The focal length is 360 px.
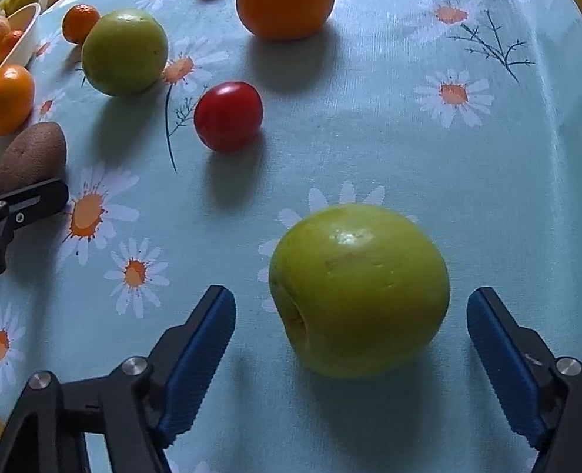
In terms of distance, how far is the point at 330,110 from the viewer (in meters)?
0.167

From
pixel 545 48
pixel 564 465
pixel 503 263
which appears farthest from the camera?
pixel 545 48

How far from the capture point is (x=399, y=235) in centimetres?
9.1

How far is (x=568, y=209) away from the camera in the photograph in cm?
11.7

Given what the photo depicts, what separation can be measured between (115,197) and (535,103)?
0.226m

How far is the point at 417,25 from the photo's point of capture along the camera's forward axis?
0.181 meters

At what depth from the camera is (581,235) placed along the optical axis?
104mm

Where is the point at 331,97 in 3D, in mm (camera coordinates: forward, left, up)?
(170, -19, 69)

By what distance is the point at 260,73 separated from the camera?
18.7cm

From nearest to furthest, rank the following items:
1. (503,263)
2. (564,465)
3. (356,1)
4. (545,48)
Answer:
(564,465), (503,263), (545,48), (356,1)

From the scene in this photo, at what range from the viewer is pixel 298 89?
176mm

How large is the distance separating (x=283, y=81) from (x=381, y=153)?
2.77 inches

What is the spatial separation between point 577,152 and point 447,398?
113 mm

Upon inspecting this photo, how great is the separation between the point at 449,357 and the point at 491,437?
3.6 centimetres

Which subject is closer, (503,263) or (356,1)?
(503,263)

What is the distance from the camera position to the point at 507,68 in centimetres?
15.6

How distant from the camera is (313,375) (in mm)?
125

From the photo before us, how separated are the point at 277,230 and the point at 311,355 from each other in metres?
0.064

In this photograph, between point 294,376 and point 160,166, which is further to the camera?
point 160,166

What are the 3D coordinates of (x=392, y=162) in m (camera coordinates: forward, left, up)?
(0.150, -0.044, 0.032)

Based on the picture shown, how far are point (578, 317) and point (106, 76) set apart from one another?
0.256 m

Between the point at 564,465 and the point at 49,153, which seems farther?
the point at 49,153

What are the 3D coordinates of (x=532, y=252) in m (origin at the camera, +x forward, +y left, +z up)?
(0.121, -0.095, -0.009)
